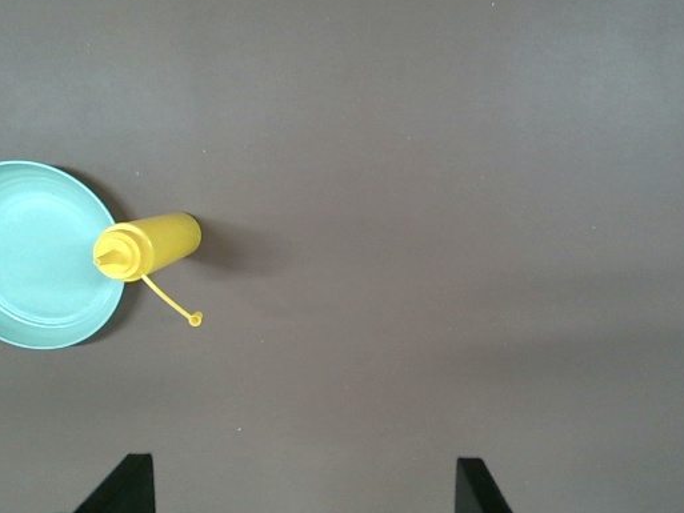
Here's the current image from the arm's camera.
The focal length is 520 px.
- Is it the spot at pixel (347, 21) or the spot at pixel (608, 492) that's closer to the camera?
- the spot at pixel (347, 21)
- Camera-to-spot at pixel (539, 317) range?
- roughly 552 millimetres
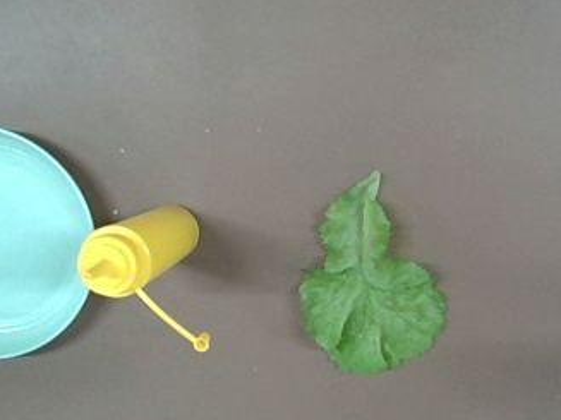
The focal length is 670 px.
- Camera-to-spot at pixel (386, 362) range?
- roughly 563 millimetres
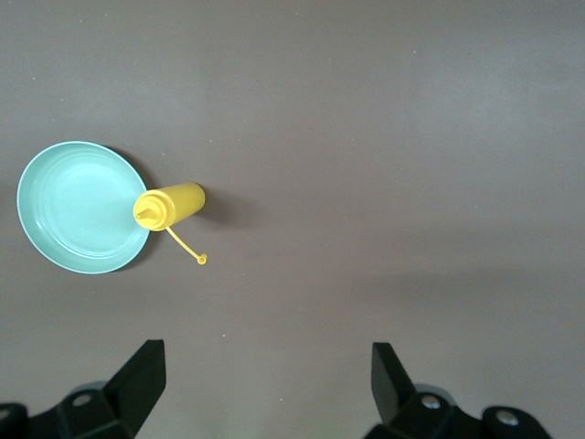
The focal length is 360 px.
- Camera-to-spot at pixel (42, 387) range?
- roughly 606 millimetres
